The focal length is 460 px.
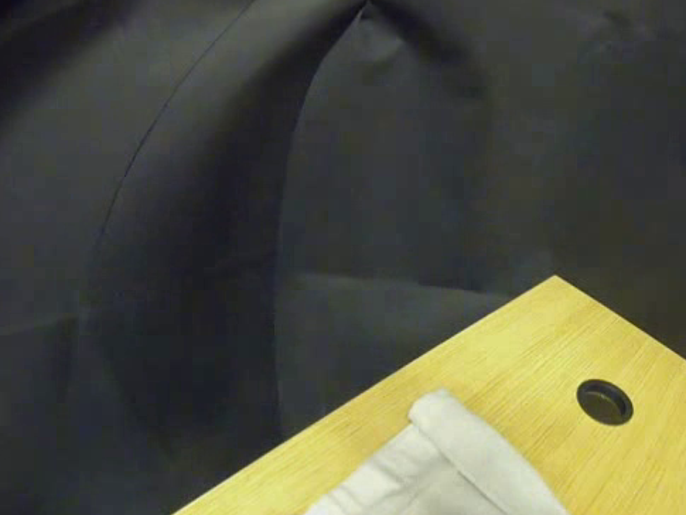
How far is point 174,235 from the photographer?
43.7 centimetres

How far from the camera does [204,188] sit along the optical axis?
1.399 ft

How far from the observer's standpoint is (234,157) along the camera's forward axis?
1.378 ft

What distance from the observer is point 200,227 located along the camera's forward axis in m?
0.444

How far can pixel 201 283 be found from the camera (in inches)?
18.62

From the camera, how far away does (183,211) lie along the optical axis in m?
0.428

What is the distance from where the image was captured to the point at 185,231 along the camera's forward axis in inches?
17.30

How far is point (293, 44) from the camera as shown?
371mm

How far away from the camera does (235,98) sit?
0.389m
